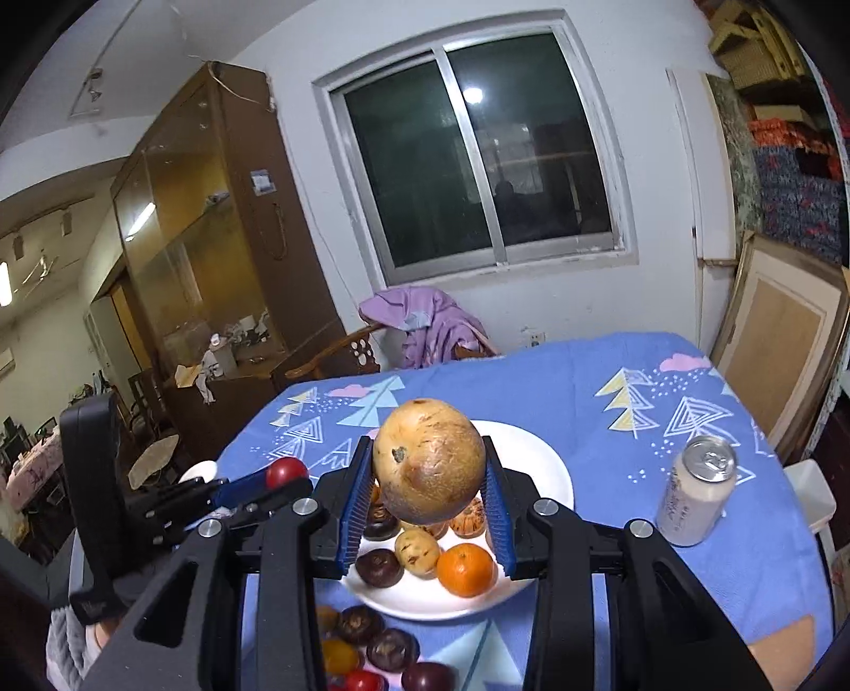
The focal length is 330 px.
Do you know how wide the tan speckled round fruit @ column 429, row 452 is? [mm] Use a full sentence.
From the image, the width of the tan speckled round fruit @ column 429, row 452 is estimated at 37 mm.

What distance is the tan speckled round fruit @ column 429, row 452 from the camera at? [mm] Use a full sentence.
Measured from the camera, the tan speckled round fruit @ column 429, row 452 is 96 mm away.

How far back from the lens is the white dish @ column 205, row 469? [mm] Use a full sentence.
The range from the camera to the white dish @ column 205, row 469 is 376 mm.

